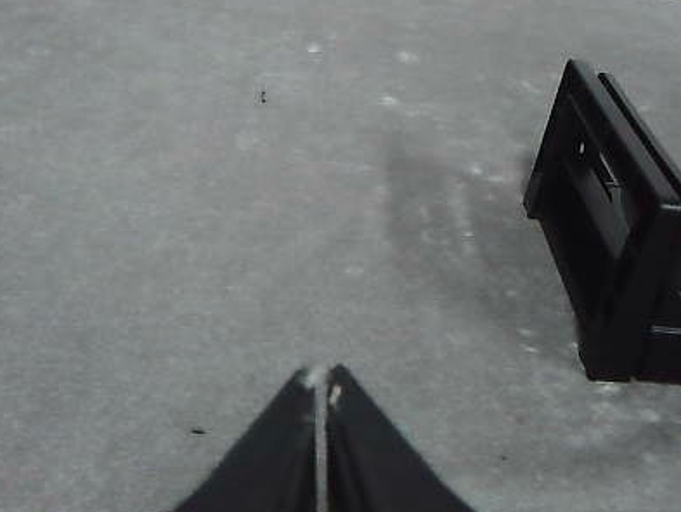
Input: Say the depth of point column 286, row 216. Use cm. Round it.
Output: 36 centimetres.
Input: How far is point column 233, row 113 from where the picture was taken in cm? Round it.
Output: 44 centimetres.
Input: At what distance from the camera does point column 607, row 492 appear in cm? Round it.
Output: 26 centimetres.
Input: Compared with point column 110, row 278, is point column 64, row 455 farther from the camera?
Output: No.
Input: Estimate, in the real 3D scene, the distance from point column 110, row 278 to point column 141, row 415. Use cm. Round it.
Output: 7 centimetres.
Input: At what distance from the camera does point column 141, row 415 appear in cm? Round it.
Output: 26 centimetres.
Input: Measure the straight-line distance from point column 662, row 297 to point column 607, row 492. Use cm. Round it.
Output: 7 centimetres.
